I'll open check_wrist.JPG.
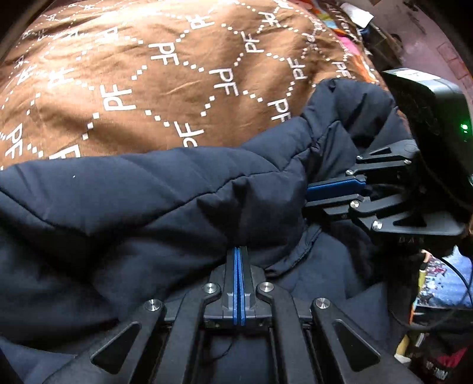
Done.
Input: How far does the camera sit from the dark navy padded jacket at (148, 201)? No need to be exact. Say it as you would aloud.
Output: Seven centimetres
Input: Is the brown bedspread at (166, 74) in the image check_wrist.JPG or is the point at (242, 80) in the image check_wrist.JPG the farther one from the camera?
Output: The point at (242, 80) in the image check_wrist.JPG
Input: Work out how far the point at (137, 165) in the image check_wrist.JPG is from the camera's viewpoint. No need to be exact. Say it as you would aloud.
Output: Eight centimetres
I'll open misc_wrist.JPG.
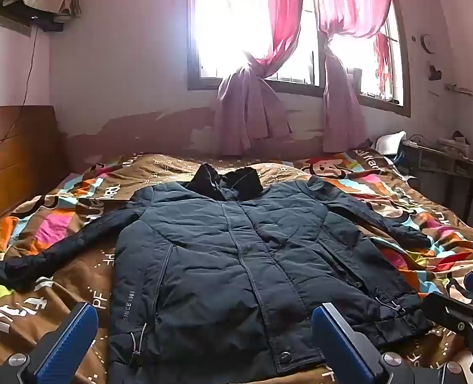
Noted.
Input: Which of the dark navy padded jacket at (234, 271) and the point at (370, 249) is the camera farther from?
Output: The point at (370, 249)
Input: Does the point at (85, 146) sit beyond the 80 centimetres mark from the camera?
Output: Yep
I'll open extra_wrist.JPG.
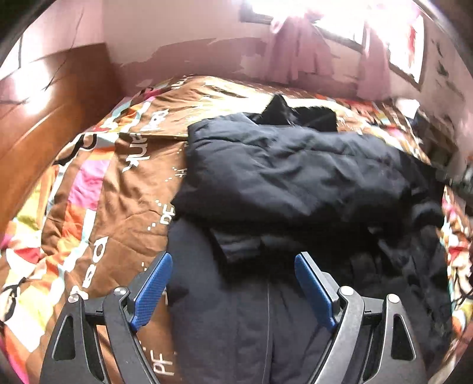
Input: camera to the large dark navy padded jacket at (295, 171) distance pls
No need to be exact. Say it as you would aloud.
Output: Twenty centimetres
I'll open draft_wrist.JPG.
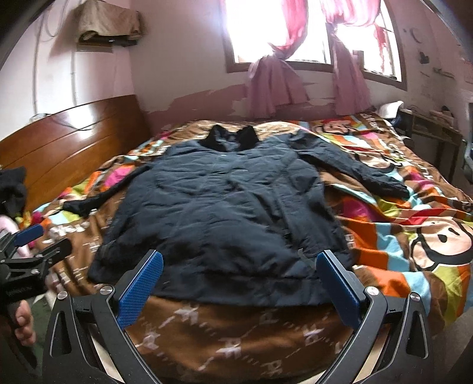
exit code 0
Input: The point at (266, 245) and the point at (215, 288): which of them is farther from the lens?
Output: The point at (266, 245)
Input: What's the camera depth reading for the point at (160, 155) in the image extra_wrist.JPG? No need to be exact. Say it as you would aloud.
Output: Thirty-eight centimetres
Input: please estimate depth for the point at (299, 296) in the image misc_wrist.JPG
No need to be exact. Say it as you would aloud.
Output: Thirty-four centimetres
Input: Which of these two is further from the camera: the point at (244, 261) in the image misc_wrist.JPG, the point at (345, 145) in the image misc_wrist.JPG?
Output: The point at (345, 145) in the image misc_wrist.JPG
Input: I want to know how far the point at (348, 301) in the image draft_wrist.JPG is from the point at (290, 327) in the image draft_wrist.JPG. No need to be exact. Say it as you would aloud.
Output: Fifteen centimetres
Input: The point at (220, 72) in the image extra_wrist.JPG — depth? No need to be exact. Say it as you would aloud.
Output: Ninety-four centimetres
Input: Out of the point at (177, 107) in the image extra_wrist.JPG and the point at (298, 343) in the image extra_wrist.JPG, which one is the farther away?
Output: The point at (177, 107) in the image extra_wrist.JPG
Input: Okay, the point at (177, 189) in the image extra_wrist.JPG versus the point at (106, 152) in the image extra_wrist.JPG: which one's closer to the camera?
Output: The point at (177, 189) in the image extra_wrist.JPG
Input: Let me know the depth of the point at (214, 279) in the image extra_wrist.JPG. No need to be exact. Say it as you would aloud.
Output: Seventeen centimetres
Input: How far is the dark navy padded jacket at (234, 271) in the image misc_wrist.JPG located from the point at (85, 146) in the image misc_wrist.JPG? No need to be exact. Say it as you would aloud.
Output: One hundred fifty-one centimetres
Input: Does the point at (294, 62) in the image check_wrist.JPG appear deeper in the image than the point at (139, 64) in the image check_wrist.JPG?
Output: Yep
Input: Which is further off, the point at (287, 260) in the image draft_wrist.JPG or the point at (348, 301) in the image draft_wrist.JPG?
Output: The point at (287, 260) in the image draft_wrist.JPG
